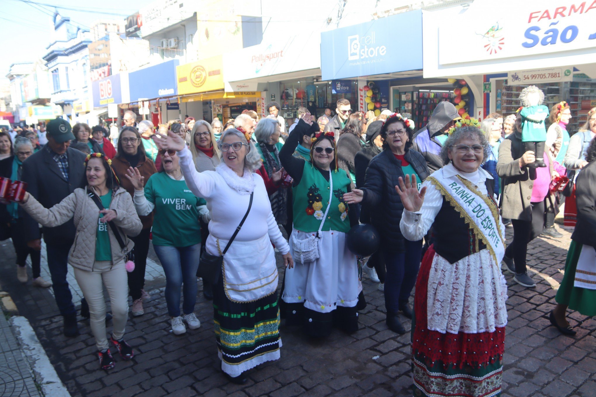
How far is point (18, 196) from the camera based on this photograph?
10.8ft

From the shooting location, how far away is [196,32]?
71.9 feet

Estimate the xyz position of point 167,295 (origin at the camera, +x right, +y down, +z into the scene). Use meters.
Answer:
(-1.25, 0.94, 4.31)

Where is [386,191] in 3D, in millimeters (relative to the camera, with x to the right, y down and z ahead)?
(794, -67, 4043)

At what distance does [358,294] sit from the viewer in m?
4.36

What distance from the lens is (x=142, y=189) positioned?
3971mm

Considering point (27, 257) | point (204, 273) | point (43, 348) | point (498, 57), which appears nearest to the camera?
point (204, 273)

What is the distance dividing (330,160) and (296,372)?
182 cm

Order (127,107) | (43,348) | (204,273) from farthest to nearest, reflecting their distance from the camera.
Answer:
1. (127,107)
2. (43,348)
3. (204,273)

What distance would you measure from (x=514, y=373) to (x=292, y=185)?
238cm

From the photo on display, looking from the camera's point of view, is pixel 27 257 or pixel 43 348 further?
pixel 27 257

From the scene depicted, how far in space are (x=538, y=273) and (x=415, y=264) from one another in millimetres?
2210

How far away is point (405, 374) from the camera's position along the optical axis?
353 cm

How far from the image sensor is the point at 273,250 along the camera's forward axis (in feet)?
12.0

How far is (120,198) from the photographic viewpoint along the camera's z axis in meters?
3.80

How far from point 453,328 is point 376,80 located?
1146 centimetres

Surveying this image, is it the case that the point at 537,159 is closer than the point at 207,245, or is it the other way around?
the point at 207,245

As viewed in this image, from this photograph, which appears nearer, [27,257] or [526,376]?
[526,376]

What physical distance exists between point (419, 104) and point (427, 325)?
10853 mm

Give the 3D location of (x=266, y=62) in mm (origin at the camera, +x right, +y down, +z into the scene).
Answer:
(-1068, -4532, 14984)

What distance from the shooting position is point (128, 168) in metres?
4.28

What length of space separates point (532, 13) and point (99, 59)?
33410 mm

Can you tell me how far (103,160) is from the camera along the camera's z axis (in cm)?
375
